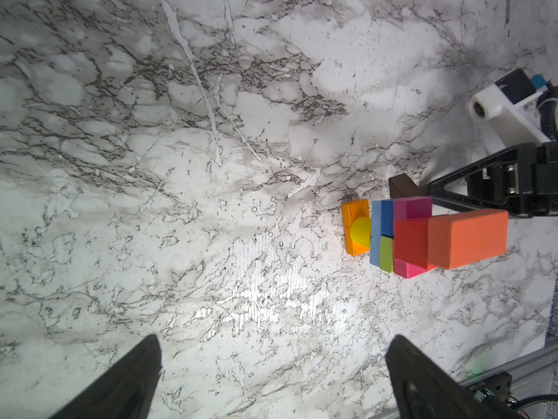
Q: Please compare the point at (464, 347) and the point at (304, 205) and say which is nearer to the camera. Reply in plain English.
A: Comparing the point at (464, 347) and the point at (304, 205), the smaller distance from the camera belongs to the point at (304, 205).
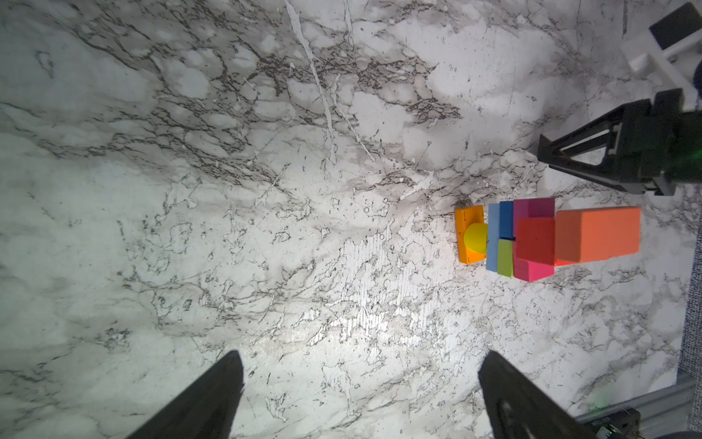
Q: Please compare the point at (145, 133) and the point at (626, 105) and say which is nearer to the camera. Reply in plain English.
A: Comparing the point at (145, 133) and the point at (626, 105), the smaller distance from the camera belongs to the point at (145, 133).
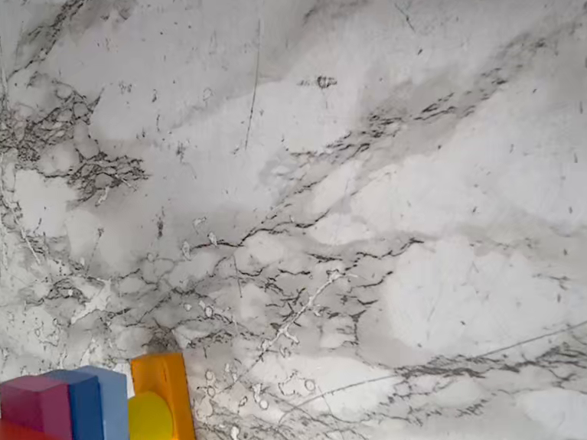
Q: Please compare the point at (569, 402) and the point at (357, 115) and say which is nearer to the camera. Reply in plain English.
A: Comparing the point at (569, 402) and the point at (357, 115), the smaller distance from the camera belongs to the point at (569, 402).
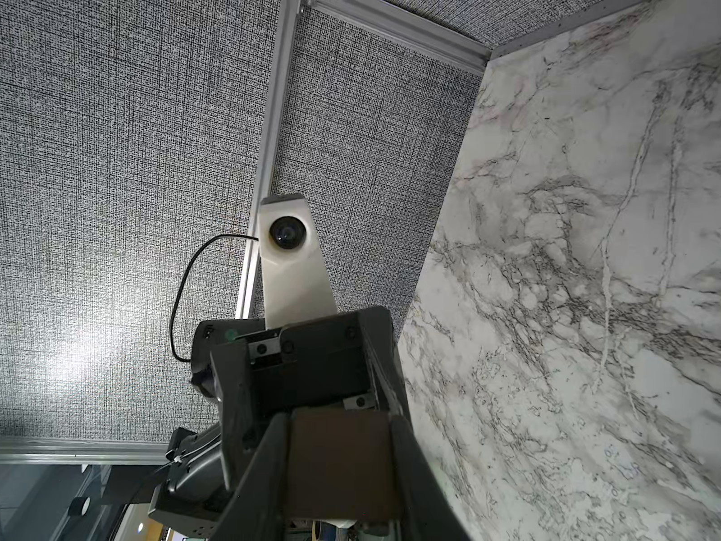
Q: Please compare the point at (6, 439) and the point at (332, 21) and say which is nearer to the camera. Reply in plain English.
A: Comparing the point at (6, 439) and the point at (332, 21), the smaller distance from the camera belongs to the point at (332, 21).
